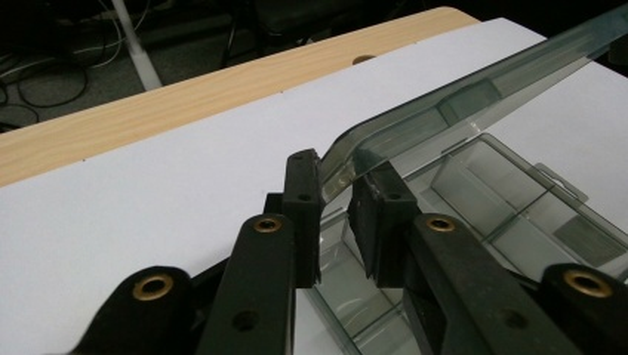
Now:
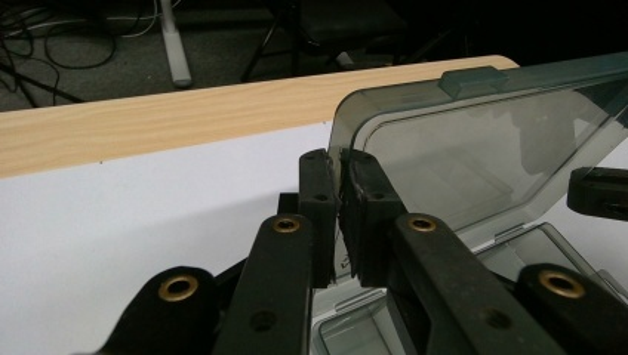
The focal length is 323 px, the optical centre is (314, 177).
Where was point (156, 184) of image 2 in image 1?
[136, 169]
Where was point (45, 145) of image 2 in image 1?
[32, 158]
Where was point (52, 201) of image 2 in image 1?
[47, 199]
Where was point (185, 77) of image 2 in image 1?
hidden
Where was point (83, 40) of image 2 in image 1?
[55, 78]
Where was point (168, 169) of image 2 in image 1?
[145, 155]
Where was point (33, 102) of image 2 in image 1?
hidden
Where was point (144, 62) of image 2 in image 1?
[118, 88]
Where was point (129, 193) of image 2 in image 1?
[114, 180]
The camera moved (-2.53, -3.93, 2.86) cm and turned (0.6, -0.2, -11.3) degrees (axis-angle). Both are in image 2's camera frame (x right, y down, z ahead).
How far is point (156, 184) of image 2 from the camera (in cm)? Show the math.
In image 1: (136, 169)
Lens distortion: small
Without the rotation = (136, 169) rotated by (-0.6, 0.2, 11.3) degrees = (142, 138)
Parallax in y = 138 - 184 = -46 px
Pixels from centre = 138 - 177 = -39 px
Depth = (focal length * move down - pixels from centre * move ahead) / parallax = (323 * (-3.93) - (-39) * 2.86) / (-46) = (-1269.39 - (-111.54)) / (-46) = -1157.85 / (-46) = 25.2 cm
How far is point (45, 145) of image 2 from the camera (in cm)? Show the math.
In image 1: (32, 158)
Lens distortion: small
Without the rotation = (32, 158) rotated by (-0.6, 0.2, 11.3) degrees = (43, 107)
Parallax in y = 107 - 145 = -38 px
Pixels from centre = 107 - 177 = -70 px
Depth = (focal length * move down - pixels from centre * move ahead) / parallax = (323 * (-3.93) - (-70) * 2.86) / (-38) = (-1269.39 - (-200.2)) / (-38) = -1069.19 / (-38) = 28.1 cm
